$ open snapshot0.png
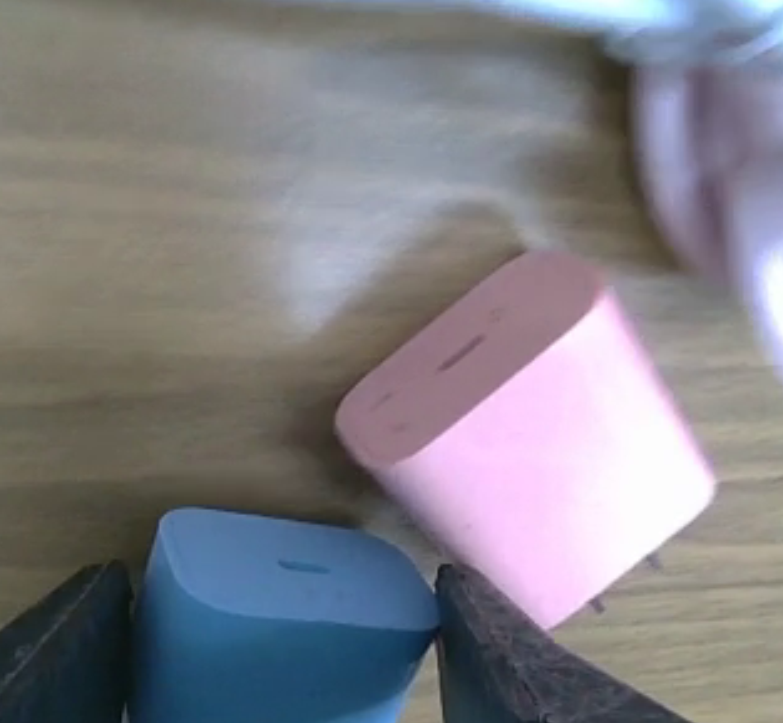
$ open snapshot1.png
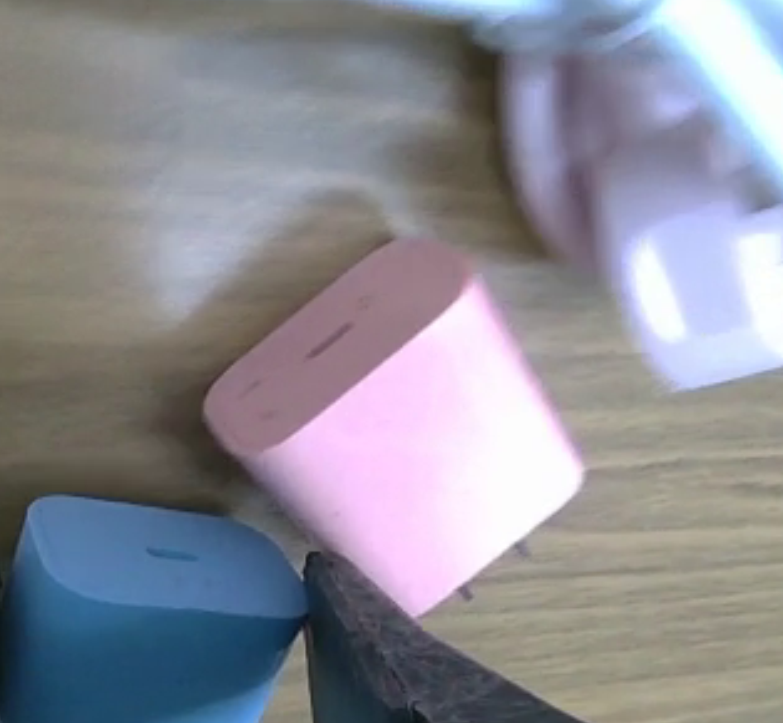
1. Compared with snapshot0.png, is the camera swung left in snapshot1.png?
No
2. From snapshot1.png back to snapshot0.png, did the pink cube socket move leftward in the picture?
No
